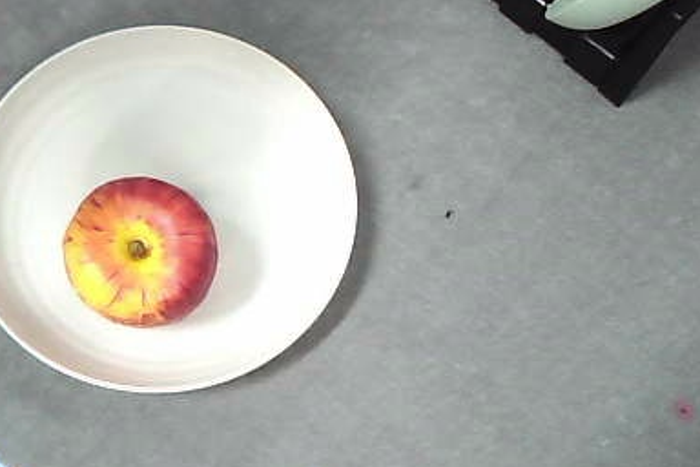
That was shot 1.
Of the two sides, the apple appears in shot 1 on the left.
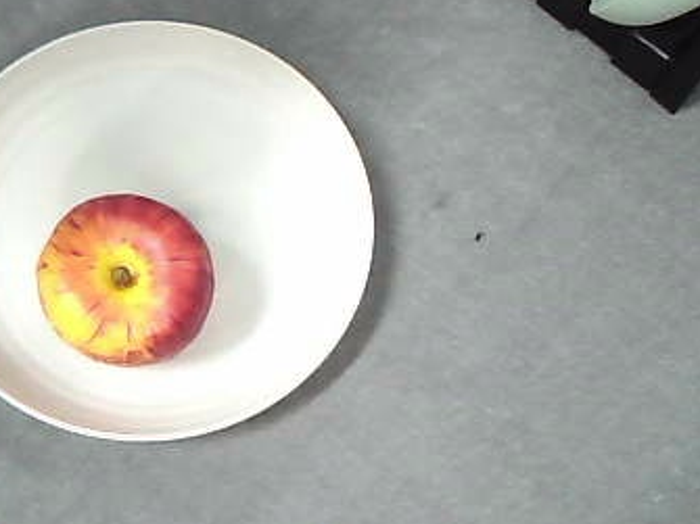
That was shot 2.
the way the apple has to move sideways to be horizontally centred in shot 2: right.
